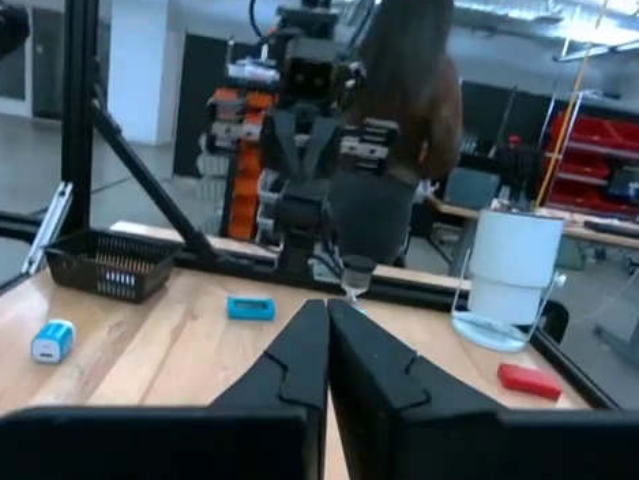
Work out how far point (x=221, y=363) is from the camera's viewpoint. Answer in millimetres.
477 mm
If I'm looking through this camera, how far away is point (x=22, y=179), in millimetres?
3129 mm
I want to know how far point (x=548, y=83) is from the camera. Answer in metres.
4.622 m
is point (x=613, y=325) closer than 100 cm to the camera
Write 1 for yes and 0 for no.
0
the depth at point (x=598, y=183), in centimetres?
368.6 cm
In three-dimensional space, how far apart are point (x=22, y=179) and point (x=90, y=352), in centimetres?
340.1 cm
